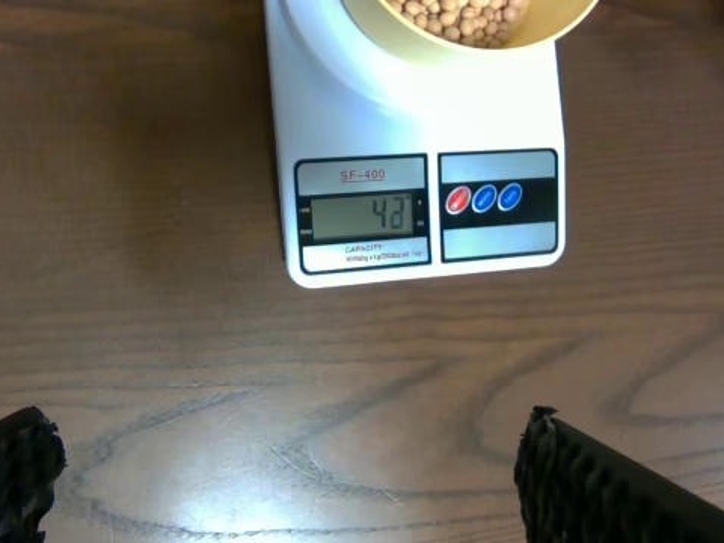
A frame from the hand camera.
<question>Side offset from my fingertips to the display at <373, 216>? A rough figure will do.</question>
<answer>Right by 4 cm</answer>
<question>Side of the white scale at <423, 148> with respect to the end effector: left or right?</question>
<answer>Right</answer>
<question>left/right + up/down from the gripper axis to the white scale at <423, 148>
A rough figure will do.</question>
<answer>Right by 6 cm, then up by 2 cm</answer>
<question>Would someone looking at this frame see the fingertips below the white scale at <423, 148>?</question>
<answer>Yes</answer>
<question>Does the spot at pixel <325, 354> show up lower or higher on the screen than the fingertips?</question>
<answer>Higher</answer>
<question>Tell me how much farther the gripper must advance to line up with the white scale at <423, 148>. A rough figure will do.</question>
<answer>17 cm</answer>
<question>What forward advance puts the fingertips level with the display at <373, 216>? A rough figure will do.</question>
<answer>16 cm</answer>
